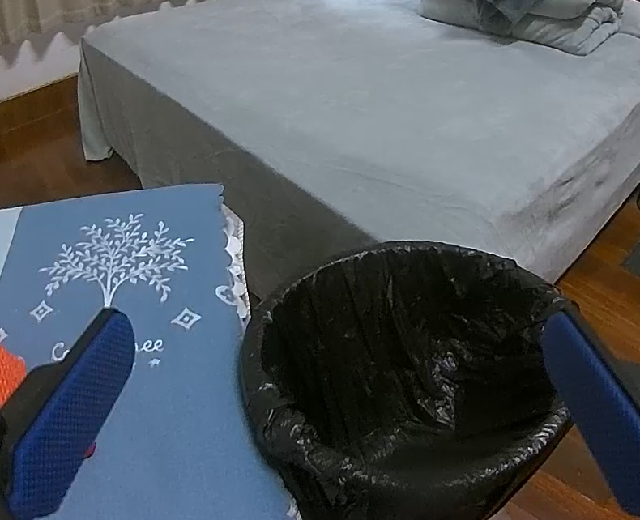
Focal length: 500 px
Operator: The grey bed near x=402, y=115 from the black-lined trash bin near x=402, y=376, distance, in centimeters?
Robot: 59.7 centimetres
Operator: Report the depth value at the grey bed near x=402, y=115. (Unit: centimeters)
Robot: 99.8 centimetres
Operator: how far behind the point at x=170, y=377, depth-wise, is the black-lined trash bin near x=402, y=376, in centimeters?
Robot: 12.5 centimetres
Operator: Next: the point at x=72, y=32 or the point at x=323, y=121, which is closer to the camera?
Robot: the point at x=323, y=121
